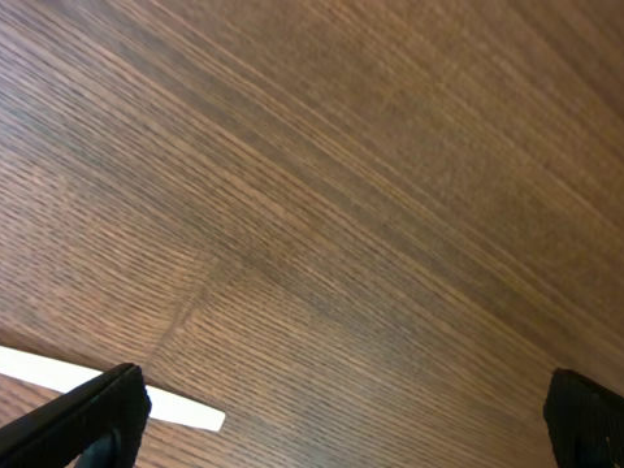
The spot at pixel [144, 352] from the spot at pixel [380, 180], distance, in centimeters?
11.9 cm
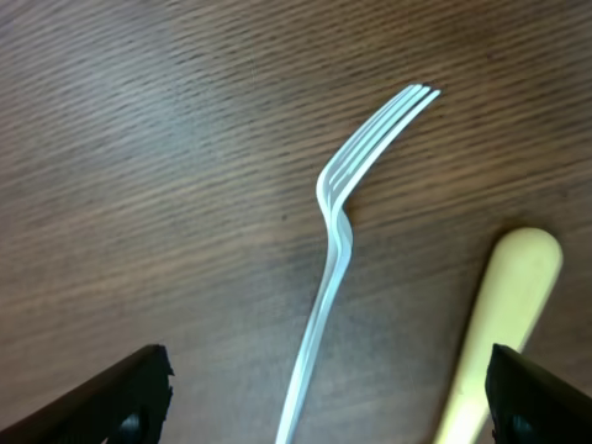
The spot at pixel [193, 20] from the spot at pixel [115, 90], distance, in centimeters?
3.6 cm
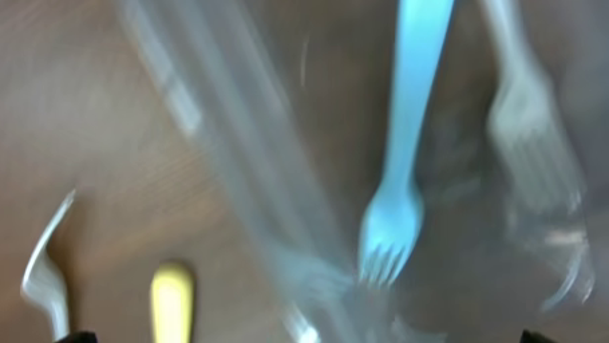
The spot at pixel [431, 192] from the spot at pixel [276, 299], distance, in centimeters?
10.1 cm
